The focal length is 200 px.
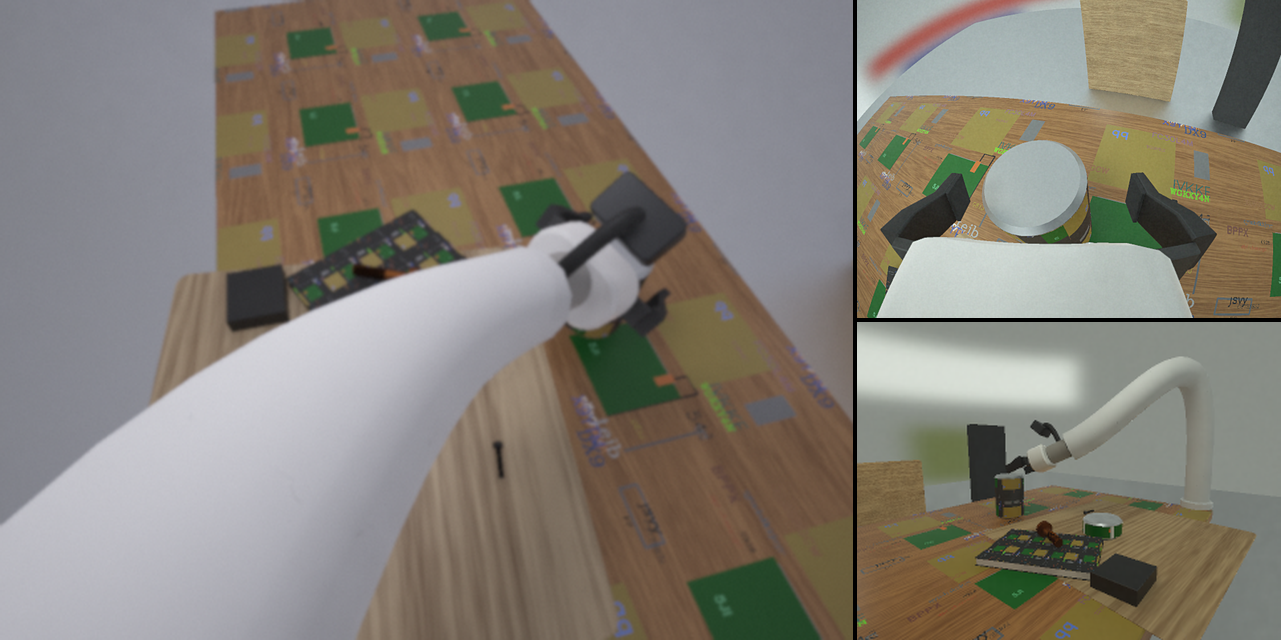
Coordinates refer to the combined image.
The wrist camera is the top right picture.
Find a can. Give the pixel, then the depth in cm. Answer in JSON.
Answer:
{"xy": [1039, 194], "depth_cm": 12.2}

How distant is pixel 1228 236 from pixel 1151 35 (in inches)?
45.73

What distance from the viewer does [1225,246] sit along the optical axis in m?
0.17

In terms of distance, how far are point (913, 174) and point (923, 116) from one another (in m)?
0.20

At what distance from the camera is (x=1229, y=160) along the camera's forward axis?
23.4cm

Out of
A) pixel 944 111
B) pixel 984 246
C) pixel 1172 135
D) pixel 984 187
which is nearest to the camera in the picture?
pixel 984 246

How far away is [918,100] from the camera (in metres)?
0.48

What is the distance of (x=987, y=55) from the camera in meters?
2.26

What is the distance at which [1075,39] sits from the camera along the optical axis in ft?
7.00

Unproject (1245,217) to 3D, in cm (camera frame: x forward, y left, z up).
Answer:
(18.2, -22.5, -7.4)

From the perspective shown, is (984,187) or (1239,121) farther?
(1239,121)

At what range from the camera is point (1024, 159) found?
14.0cm

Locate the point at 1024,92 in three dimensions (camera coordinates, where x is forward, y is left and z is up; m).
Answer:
(1.544, 0.354, 0.534)

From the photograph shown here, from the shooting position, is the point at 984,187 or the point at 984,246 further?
the point at 984,187

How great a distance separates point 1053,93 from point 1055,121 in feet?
4.05

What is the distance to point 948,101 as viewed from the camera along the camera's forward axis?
42.7 centimetres

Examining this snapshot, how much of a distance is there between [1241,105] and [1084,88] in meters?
1.14

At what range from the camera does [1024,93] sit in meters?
1.53
